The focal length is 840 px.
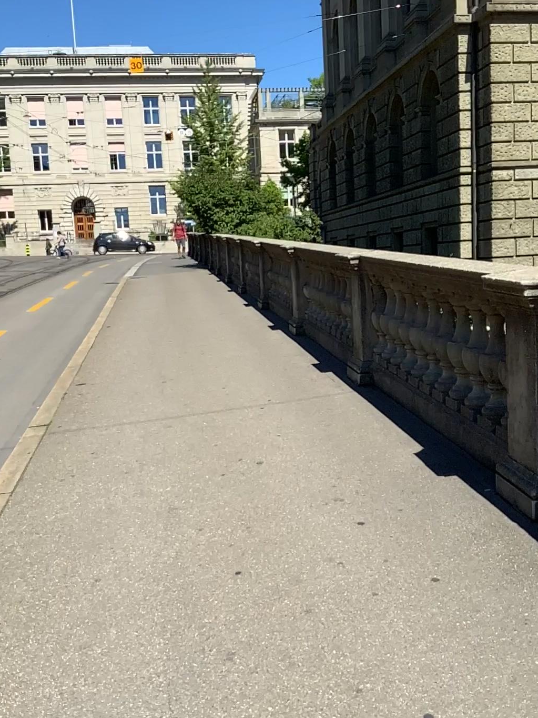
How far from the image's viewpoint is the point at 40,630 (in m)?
3.03

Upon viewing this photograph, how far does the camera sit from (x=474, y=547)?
3.37m

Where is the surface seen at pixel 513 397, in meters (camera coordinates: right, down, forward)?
(1.12, 0.18, 3.82)

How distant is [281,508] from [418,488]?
2.34 feet

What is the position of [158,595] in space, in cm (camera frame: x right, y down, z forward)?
(-42, 90, 322)

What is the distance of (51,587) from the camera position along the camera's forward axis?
11.0ft

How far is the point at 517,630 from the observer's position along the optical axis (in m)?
2.72

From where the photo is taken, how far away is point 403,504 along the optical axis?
3918 millimetres

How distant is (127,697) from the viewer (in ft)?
8.34

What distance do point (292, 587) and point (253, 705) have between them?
0.76 meters

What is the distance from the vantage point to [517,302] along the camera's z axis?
3700 millimetres

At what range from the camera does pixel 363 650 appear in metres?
2.69

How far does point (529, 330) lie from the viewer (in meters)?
3.68

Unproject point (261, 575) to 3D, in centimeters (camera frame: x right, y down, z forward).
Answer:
(-3, 85, 330)
